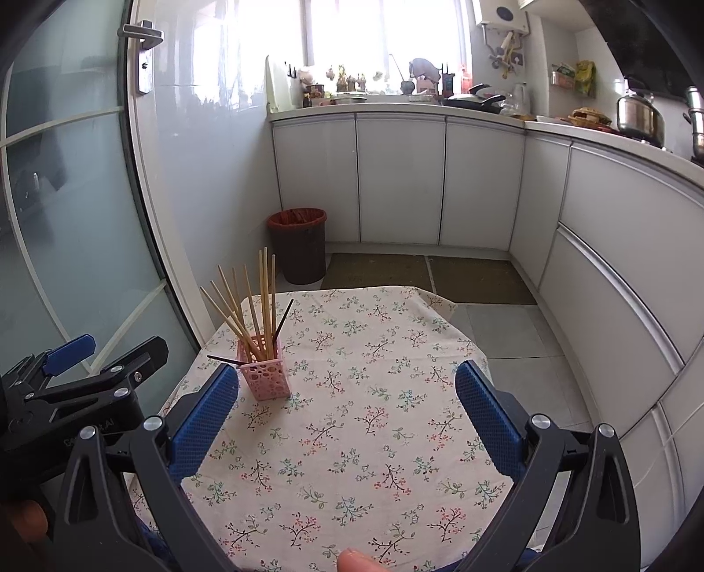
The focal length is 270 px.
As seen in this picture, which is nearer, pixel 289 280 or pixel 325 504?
pixel 325 504

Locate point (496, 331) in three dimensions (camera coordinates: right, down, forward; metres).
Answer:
(0.566, 0.150, 0.914)

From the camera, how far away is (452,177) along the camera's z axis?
1.109m

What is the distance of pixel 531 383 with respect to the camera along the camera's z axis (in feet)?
2.301

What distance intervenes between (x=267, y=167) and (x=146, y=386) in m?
1.041

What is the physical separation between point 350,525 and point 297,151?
1.340 metres

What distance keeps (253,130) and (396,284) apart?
922 mm

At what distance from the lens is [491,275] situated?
1221 millimetres

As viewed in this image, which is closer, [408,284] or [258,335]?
[258,335]

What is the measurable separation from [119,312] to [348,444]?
0.453 metres

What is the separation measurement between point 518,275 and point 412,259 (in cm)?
58.2

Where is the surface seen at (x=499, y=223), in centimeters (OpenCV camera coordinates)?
(77.0, -34.8, 118.5)

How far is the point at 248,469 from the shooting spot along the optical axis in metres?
0.340

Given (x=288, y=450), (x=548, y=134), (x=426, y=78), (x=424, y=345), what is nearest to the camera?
(x=288, y=450)

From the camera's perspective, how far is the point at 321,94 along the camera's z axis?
55.36 inches

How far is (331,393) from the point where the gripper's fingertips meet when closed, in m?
0.370

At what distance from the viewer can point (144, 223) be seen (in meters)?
0.401

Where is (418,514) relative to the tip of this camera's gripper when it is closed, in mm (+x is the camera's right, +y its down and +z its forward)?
(99, 272, 144)

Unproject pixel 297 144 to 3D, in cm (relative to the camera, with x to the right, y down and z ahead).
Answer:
(-23.0, -69.5, 112.5)

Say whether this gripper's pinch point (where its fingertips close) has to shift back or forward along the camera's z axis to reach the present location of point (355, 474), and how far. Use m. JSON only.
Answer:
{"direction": "forward", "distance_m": 0.208}

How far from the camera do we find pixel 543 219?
2.899 ft

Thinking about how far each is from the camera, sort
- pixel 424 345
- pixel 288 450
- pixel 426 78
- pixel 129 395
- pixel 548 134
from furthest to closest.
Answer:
pixel 426 78, pixel 548 134, pixel 424 345, pixel 288 450, pixel 129 395

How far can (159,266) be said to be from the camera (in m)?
0.456

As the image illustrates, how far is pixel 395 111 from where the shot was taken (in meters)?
0.980

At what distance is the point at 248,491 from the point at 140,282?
16.35 inches

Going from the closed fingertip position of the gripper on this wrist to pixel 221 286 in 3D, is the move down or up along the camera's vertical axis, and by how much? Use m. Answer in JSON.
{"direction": "up", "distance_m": 0.056}

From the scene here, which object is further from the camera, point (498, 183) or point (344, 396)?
point (498, 183)
